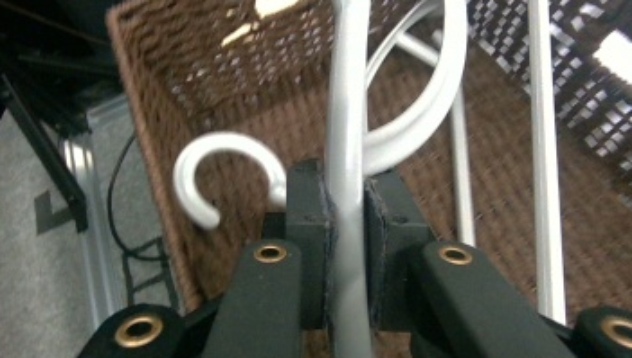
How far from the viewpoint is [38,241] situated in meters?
0.989

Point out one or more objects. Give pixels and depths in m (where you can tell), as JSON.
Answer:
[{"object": "basket", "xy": [193, 51], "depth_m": 0.272}, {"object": "hook", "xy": [189, 170]}]

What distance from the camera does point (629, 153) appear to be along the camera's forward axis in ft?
0.805

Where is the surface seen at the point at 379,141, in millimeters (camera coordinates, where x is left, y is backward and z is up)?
(-17, -108, 10)

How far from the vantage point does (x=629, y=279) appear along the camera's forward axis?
240 millimetres

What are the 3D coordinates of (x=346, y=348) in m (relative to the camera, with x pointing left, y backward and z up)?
(-0.006, -0.082, -0.035)

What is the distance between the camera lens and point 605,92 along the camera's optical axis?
239 millimetres

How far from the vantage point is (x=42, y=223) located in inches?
39.76

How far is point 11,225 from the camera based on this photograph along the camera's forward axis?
3.326 ft

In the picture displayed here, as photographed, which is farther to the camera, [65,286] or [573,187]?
[65,286]

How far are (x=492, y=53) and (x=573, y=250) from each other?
16.1cm

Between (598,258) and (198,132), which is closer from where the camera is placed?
(598,258)

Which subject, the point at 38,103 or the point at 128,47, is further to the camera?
the point at 38,103

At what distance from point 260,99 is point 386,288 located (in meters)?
0.269

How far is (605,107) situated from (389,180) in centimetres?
22.3

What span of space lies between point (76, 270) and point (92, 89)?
0.533 metres

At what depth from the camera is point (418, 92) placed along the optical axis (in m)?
0.310

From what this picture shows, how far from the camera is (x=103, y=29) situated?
3.455 ft
